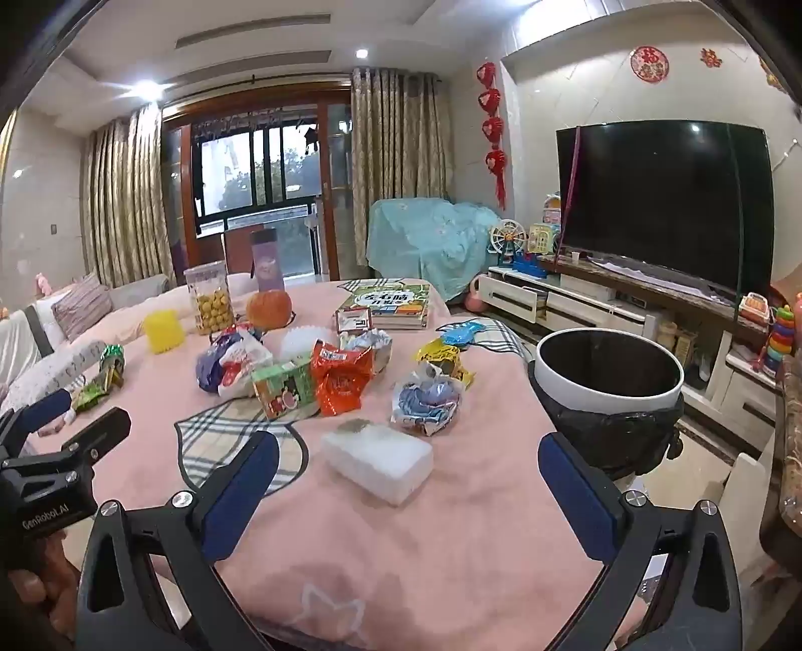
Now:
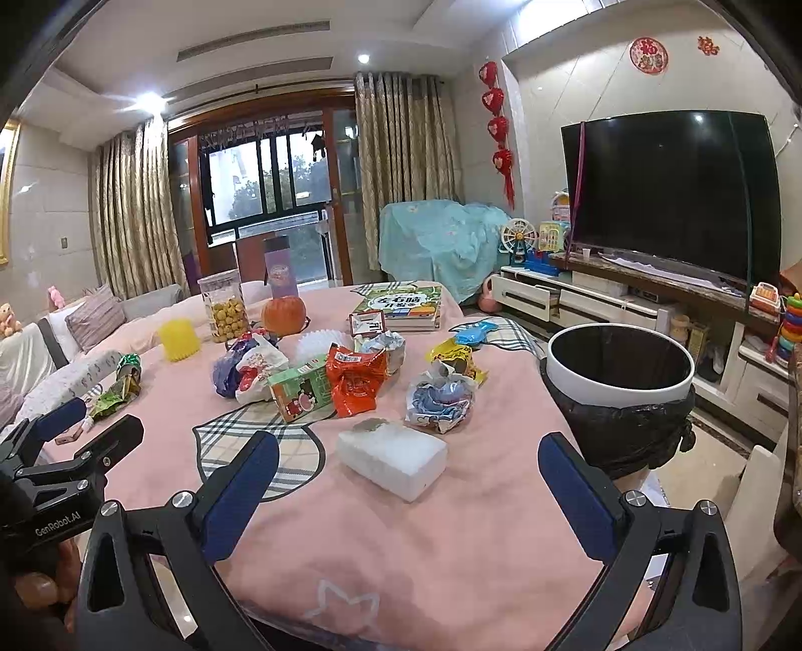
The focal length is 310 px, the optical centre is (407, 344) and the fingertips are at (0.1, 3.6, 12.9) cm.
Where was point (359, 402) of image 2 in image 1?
[343, 401]
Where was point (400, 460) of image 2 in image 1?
[386, 463]
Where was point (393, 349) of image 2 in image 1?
[379, 348]
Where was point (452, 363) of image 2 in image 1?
[440, 363]
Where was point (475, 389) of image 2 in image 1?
[463, 391]
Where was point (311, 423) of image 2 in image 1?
[294, 422]
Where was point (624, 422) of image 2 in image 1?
[613, 429]
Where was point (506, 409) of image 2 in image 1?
[494, 412]
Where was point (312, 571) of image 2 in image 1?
[296, 575]
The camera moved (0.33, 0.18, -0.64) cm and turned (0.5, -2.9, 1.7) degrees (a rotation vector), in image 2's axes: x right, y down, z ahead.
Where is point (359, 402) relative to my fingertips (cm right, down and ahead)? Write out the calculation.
In image 1: (343, 401)
Lens distortion: small
Without the rotation = (343, 401) rotated by (-0.5, 2.9, -1.7) degrees = (361, 405)
Parallax in y = 405 - 402 = 3 px, too small to triangulate
Depth by eye ≈ 31.5 cm
Right of the camera ≈ -5.0 cm
Down from the camera ≈ 6.0 cm
Offset = (right, down, depth) - fingertips = (-5.0, 6.0, 31.5) - (0.1, 3.6, 12.9) = (-5.1, 2.4, 18.6) cm
If I closed now, would that point be between the fingertips? no
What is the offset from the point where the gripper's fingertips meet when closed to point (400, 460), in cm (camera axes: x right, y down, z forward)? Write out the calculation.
In image 1: (386, 463)
Lens distortion: small
Without the rotation = (386, 463) rotated by (-0.5, 2.9, -1.7) degrees = (405, 466)
Parallax in y = 466 - 460 = 6 px, too small to triangulate
Depth by eye ≈ 20.6 cm
Right of the camera ≈ -0.5 cm
Down from the camera ≈ 8.1 cm
Offset = (right, down, depth) - fingertips = (-0.5, 8.1, 20.6) - (0.1, 3.6, 12.9) = (-0.6, 4.5, 7.7) cm
If I closed now, would that point be between the fingertips? no
